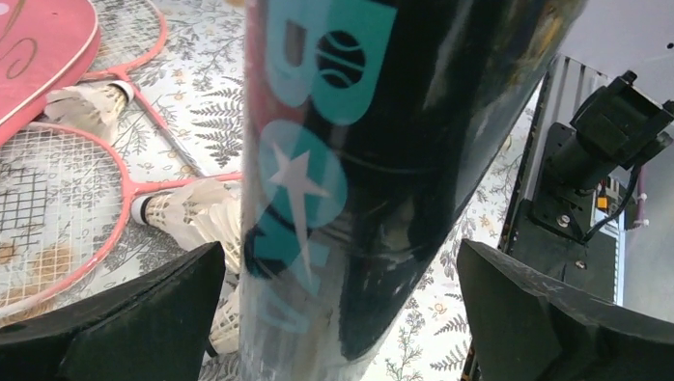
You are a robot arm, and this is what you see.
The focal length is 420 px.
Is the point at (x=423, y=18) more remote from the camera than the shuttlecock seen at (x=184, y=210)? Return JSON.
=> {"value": false}
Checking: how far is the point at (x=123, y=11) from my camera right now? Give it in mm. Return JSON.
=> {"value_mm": 560}
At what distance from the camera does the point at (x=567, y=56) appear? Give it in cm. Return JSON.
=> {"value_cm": 73.3}
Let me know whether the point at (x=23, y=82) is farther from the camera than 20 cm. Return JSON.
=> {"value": true}
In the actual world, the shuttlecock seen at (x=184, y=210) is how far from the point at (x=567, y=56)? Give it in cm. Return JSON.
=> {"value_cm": 71.3}
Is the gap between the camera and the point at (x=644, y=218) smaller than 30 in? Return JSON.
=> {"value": true}
